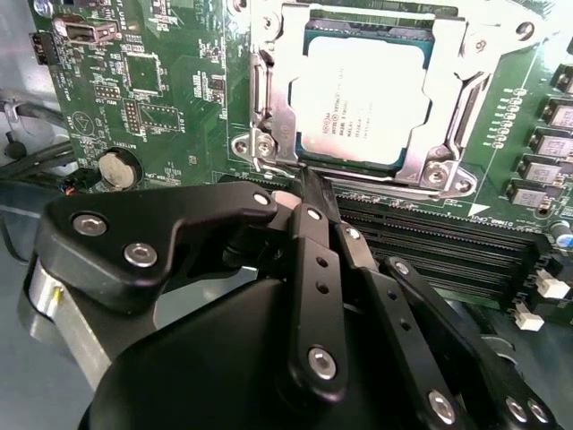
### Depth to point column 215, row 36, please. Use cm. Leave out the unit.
14

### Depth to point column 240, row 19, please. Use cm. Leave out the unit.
13

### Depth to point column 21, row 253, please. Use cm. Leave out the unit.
19

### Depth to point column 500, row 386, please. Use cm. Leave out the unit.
9

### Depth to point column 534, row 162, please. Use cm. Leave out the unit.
13

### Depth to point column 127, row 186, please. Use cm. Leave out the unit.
18

